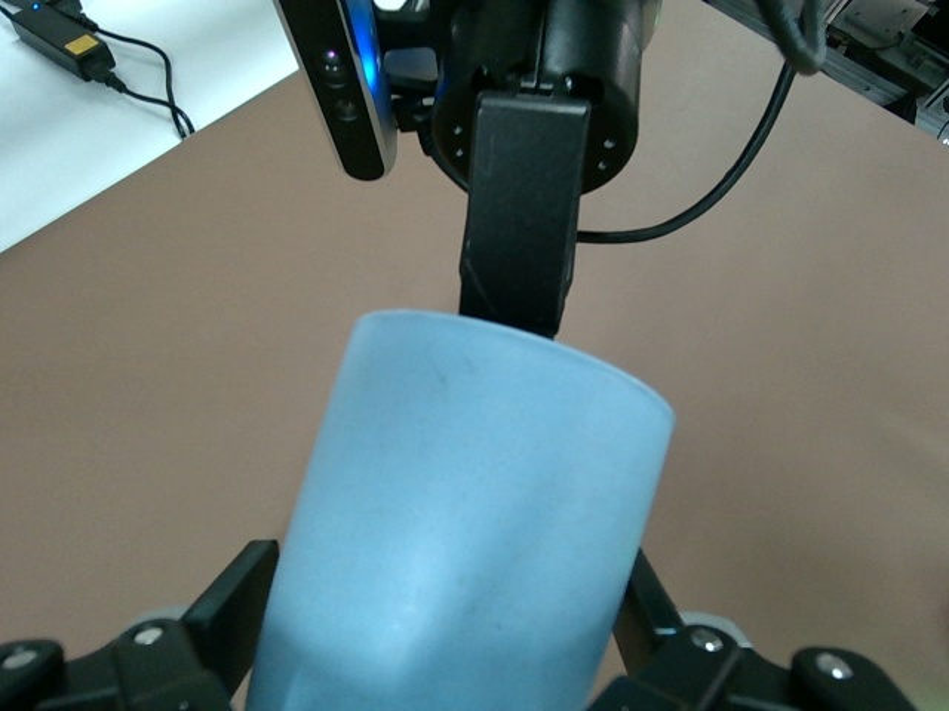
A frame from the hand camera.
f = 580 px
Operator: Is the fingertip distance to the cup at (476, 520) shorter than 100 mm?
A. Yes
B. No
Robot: A.
